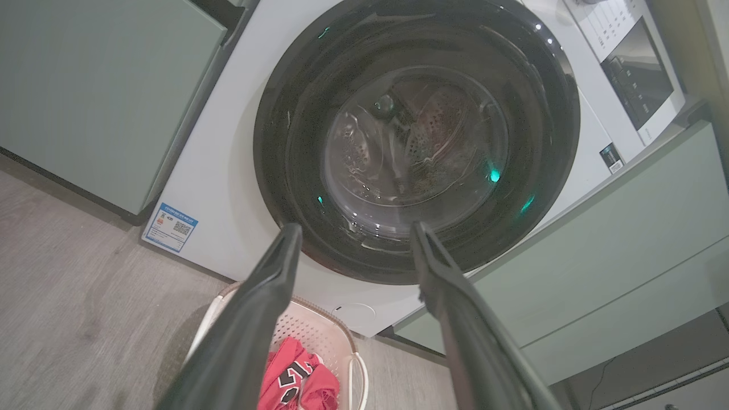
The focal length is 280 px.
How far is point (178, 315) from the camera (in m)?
0.533
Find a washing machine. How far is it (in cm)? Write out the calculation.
Location: (446, 113)
Edge pixels: (174, 168), (619, 168)
Span in pixels = 619 − 174 = 445 px
Actual span ≈ 76.1 cm
Depth = focal length × actual span / span in pixels = 280 × 76.1 / 445 = 47.9 cm
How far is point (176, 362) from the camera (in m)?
0.482
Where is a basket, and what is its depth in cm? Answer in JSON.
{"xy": [304, 323], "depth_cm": 58.7}
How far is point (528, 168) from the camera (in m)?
0.442
